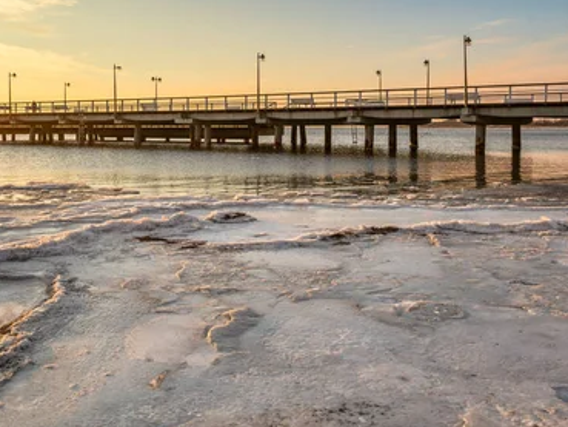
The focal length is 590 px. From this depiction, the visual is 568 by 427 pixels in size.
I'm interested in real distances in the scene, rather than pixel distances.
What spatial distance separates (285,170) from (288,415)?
24801 millimetres

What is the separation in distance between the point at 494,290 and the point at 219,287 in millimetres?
3007

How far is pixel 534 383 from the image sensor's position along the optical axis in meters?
4.09

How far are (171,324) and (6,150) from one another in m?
53.4

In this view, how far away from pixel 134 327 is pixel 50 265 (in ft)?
9.91

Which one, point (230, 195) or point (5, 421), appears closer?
point (5, 421)

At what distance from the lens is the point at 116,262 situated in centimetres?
787

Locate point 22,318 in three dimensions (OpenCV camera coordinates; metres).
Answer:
(-2.45, 0.98, 5.44)

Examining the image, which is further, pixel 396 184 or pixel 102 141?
pixel 102 141

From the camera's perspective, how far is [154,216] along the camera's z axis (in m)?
12.0

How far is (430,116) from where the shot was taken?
130 feet

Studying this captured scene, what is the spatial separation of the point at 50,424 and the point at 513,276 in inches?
217

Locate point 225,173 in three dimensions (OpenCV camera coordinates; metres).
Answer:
(-2.62, -1.80, 26.08)

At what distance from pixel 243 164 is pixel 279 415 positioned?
2958 centimetres

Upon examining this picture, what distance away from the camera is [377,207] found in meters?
14.2

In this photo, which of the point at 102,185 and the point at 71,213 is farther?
the point at 102,185

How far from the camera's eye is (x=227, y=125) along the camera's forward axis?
66.8 metres

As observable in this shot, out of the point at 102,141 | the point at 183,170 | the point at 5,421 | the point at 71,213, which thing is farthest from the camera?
the point at 102,141

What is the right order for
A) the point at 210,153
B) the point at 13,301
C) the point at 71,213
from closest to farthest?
the point at 13,301
the point at 71,213
the point at 210,153

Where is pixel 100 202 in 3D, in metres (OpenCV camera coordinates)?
(-4.65, -0.28, 14.71)

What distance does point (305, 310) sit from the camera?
18.9 feet

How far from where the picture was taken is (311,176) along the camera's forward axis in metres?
24.8

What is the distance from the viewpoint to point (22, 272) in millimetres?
7326
